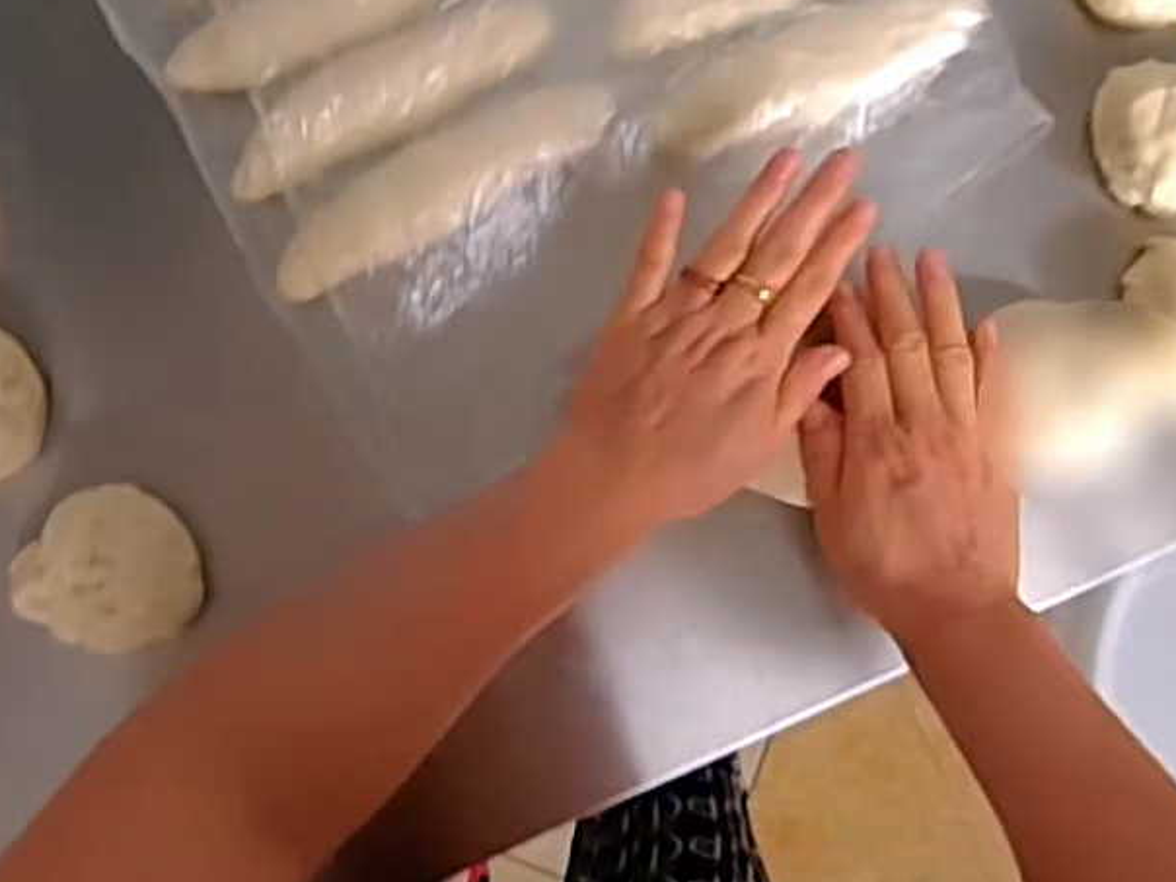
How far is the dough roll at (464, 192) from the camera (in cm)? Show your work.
Endpoints: (275, 287), (607, 87)
True size: about 17.6 cm
Size in pixels = sqrt((607 - 275)^2 + (287 - 87)^2) = 388 px
Focal length: about 1180 px
Depth = focal length * true size / size in pixels = 1180 * 17.6 / 388 = 53.5 cm
